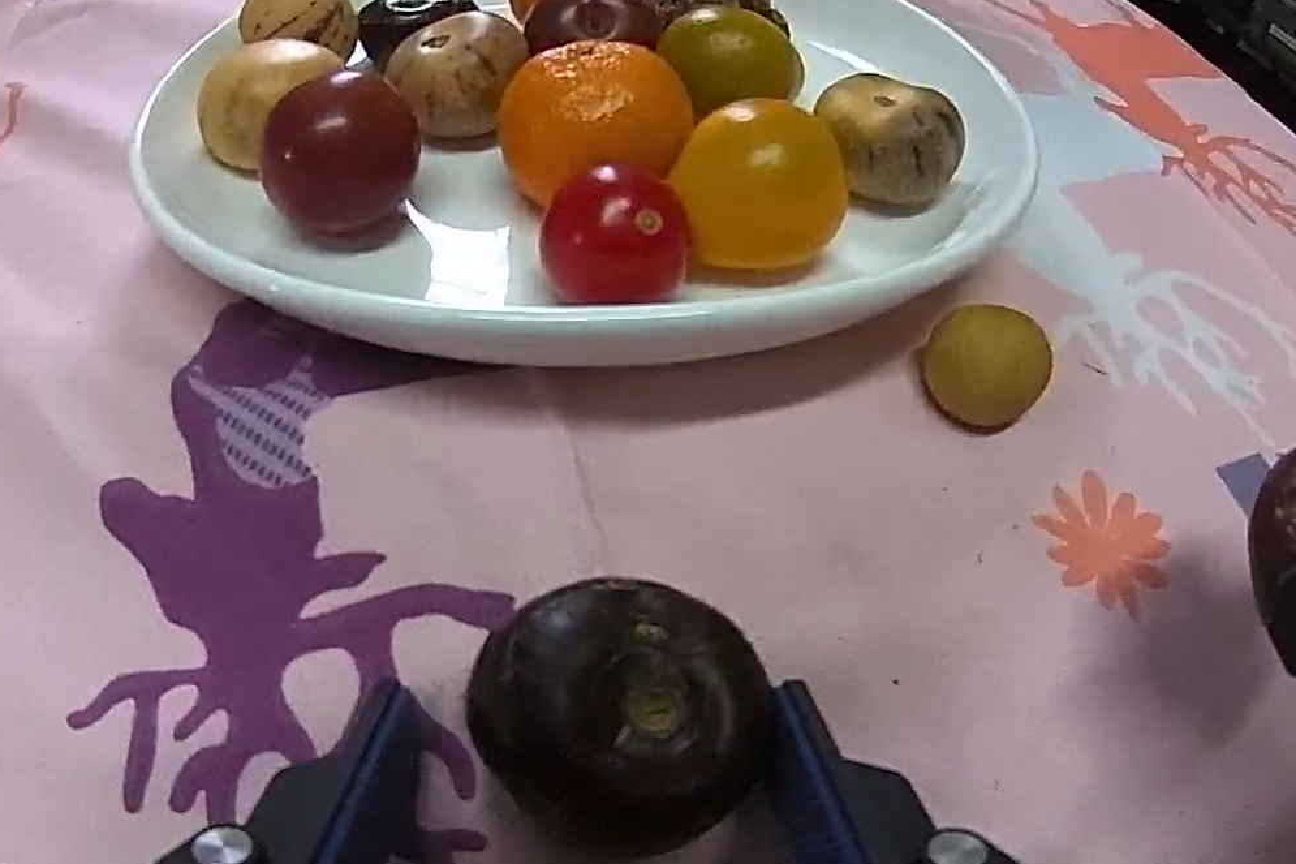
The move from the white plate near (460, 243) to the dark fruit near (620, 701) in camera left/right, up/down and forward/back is 3.5 centimetres to the right, 8.7 centimetres down and 7.9 centimetres back.
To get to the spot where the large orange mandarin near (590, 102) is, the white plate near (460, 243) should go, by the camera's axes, 3.1 centimetres to the right, 2.6 centimetres up and 2.2 centimetres back.
